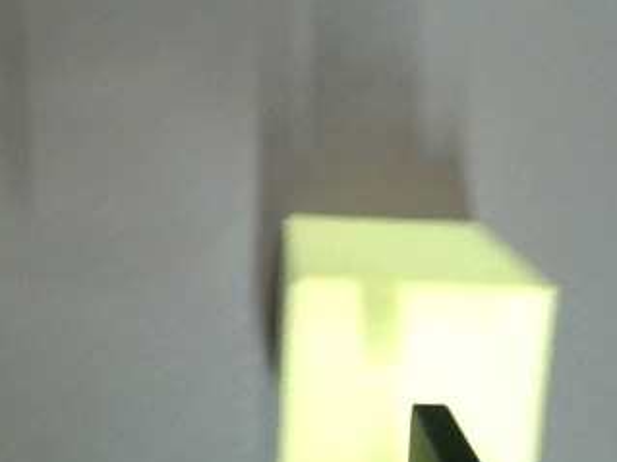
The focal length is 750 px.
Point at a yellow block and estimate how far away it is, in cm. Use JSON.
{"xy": [407, 312], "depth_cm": 17.3}
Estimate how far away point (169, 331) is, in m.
0.24
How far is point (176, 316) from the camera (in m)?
0.24
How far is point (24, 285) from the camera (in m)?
0.24
